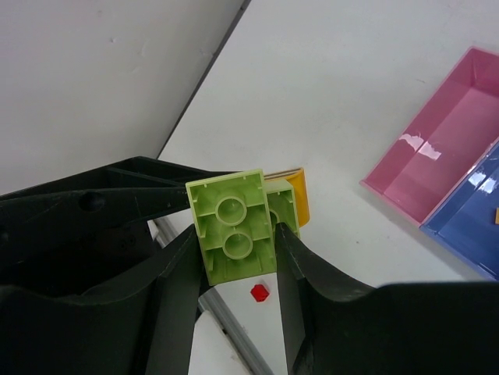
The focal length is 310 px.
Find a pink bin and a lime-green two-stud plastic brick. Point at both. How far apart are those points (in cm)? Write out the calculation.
Pink bin: at (454, 129), depth ≈ 34.4 cm
Lime-green two-stud plastic brick: at (229, 206), depth ≈ 13.1 cm
Gap across the image ≈ 25.1 cm
Depth gap = 34.4 - 13.1 = 21.3 cm
Straight-line distance = √(gap across the image² + depth gap²) = √(25.1² + 21.3²) = 32.9 cm
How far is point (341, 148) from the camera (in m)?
0.428
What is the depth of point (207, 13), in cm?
66.8
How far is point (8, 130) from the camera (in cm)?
55.5
